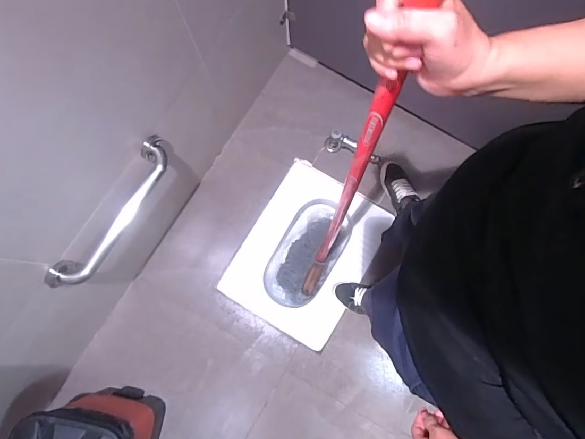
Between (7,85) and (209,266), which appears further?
(209,266)

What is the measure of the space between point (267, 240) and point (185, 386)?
0.546 m

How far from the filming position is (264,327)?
4.099 ft

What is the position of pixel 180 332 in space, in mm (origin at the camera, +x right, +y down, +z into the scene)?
(-367, 372, 1252)

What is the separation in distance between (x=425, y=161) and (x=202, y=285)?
2.980 ft

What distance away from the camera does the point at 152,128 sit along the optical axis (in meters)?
0.991

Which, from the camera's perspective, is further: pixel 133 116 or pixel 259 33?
pixel 259 33

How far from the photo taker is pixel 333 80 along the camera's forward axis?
4.633 ft

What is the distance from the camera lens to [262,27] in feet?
3.977

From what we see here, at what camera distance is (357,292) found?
1.218 meters

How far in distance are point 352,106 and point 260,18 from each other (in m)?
0.444

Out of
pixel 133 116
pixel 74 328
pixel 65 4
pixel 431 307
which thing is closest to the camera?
pixel 431 307

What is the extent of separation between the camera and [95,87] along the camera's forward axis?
2.755 feet

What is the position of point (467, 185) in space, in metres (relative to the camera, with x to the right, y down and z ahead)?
(0.195, -0.038, 0.408)

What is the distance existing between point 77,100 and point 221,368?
0.876 m

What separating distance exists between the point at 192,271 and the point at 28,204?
22.47 inches

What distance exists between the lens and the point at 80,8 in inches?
28.41

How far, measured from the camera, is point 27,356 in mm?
1027

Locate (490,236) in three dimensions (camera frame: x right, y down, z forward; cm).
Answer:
(18.6, 1.6, 34.2)

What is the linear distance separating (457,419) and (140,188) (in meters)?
0.874

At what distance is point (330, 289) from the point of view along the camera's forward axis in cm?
127.7

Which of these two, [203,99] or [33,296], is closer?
[33,296]

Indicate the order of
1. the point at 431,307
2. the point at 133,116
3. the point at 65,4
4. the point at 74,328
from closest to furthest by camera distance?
the point at 431,307, the point at 65,4, the point at 133,116, the point at 74,328
